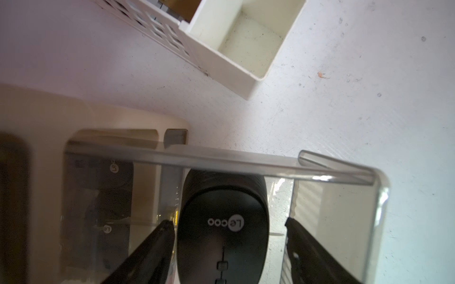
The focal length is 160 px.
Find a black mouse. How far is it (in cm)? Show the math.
Location: (223, 221)
Opposite edges: (177, 226), (268, 233)
Size in the image = √((268 - 177)² + (233 - 226)²) = 91 px
Physical size ≈ 5.3 cm
Distance = focal length × physical size / size in the image = 160 × 5.3 / 91 = 9.3 cm
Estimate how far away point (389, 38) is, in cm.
19.2
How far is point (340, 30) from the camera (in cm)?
19.3
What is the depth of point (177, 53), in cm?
19.2
